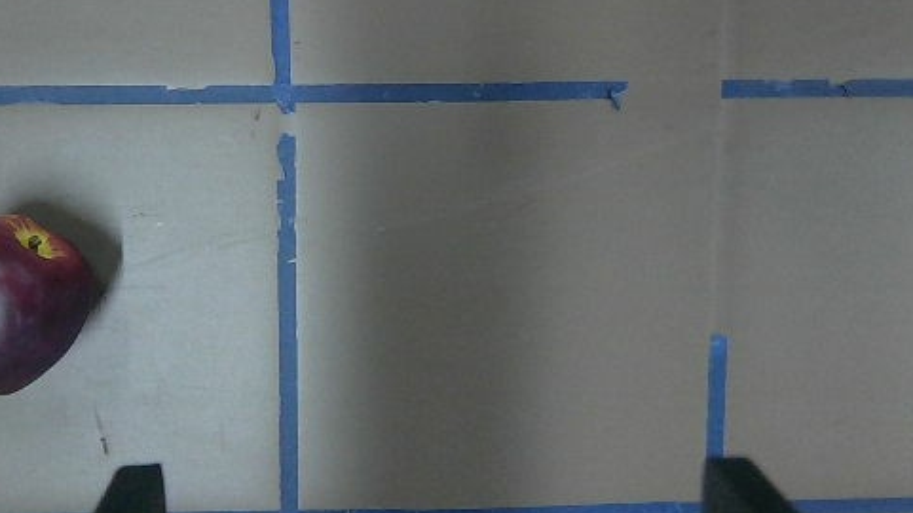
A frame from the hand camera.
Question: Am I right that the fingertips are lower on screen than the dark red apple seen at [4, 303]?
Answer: Yes.

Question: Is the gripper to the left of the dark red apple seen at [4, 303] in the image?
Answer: no

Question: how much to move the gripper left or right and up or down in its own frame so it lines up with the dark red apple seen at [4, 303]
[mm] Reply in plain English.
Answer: The alignment correction needed for the dark red apple seen at [4, 303] in the gripper frame is 182 millimeters left and 37 millimeters down.

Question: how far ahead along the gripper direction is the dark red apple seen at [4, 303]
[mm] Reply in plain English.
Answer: The remaining forward travel before the fingers are even with the dark red apple seen at [4, 303] is 251 millimeters.

